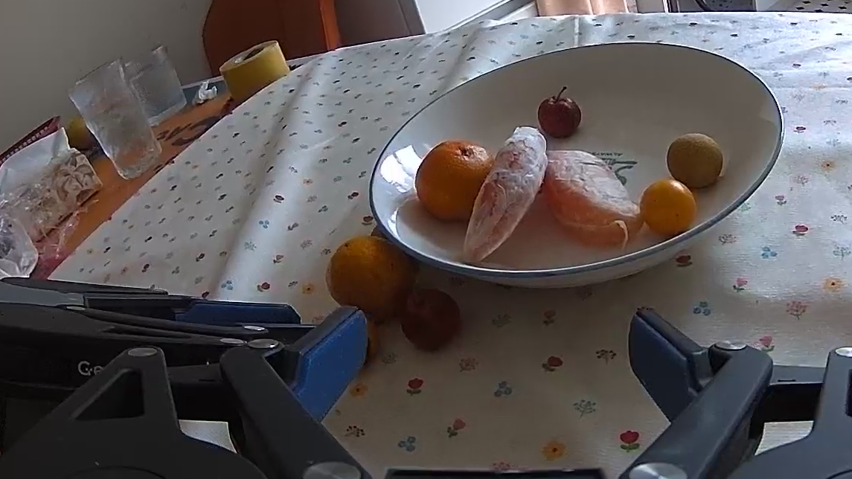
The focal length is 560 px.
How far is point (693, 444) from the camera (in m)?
0.062
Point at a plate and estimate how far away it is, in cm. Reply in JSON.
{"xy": [638, 93], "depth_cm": 33.0}
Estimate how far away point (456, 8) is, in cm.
116.1
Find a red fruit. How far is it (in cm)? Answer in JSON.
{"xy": [432, 317], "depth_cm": 22.5}
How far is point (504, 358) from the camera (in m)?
0.216
